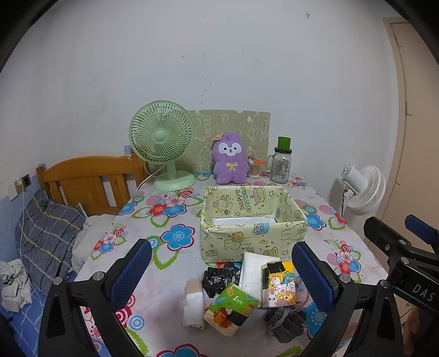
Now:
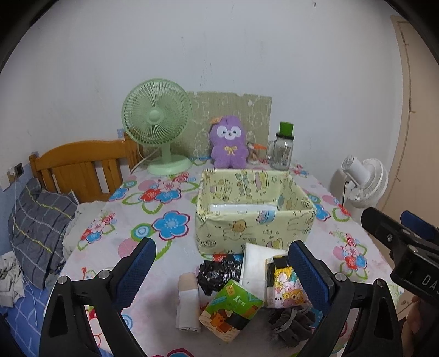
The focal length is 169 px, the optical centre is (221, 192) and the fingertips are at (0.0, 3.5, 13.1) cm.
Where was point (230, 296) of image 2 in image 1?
[230, 297]
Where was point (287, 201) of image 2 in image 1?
[283, 213]
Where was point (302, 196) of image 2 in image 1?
[296, 208]
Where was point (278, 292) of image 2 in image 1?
[271, 293]
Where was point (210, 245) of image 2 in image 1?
[213, 254]
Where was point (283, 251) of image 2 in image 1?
[278, 258]
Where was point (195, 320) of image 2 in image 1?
[200, 318]
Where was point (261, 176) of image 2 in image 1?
[259, 191]
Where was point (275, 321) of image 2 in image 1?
[269, 319]
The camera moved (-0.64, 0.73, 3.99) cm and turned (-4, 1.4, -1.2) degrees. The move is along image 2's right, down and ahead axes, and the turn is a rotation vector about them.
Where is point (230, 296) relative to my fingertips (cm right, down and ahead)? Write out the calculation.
Same point in image 1: (230, 297)
Lens distortion: too large to triangulate
Estimated depth ~ 17.9 cm
Right of the camera ~ 1.1 cm
Down from the camera ~ 12.9 cm
Offset = (right, down, depth) - fingertips = (1.1, 12.9, 17.9) - (0.0, 3.5, 13.1) = (1.1, 9.4, 4.8) cm
Between the fingers? no
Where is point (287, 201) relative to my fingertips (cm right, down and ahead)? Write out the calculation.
Same point in image 1: (283, 213)
Lens distortion: small
Without the rotation = (283, 213) rotated by (4, -1.4, 1.2) degrees = (278, 202)
Disparity in x = 278 - 287 = -9 px, too small to triangulate
Estimated depth ~ 34.5 cm
Right of the camera ~ 14.4 cm
Down from the camera ~ 2.0 cm
Offset = (right, down, depth) - fingertips = (14.4, 2.0, 34.5) - (0.0, 3.5, 13.1) = (14.4, -1.5, 21.4) cm
Between the fingers? no
